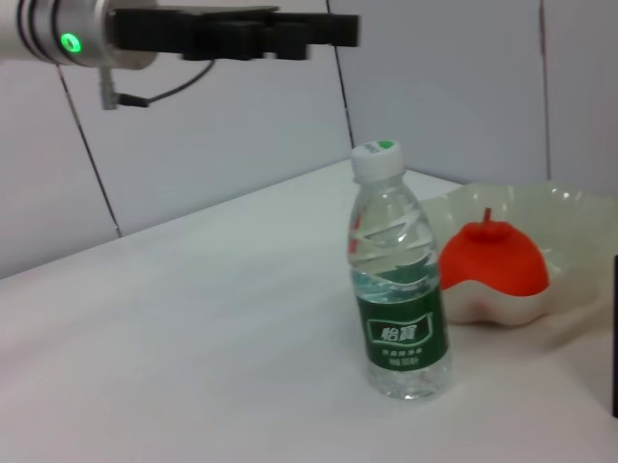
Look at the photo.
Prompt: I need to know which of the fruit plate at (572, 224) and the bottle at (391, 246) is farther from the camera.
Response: the fruit plate

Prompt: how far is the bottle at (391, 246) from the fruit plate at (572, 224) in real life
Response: approx. 9.9 inches

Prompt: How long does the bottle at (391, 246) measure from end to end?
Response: approx. 7.0 inches

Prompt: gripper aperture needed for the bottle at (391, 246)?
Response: approx. 2.2 inches

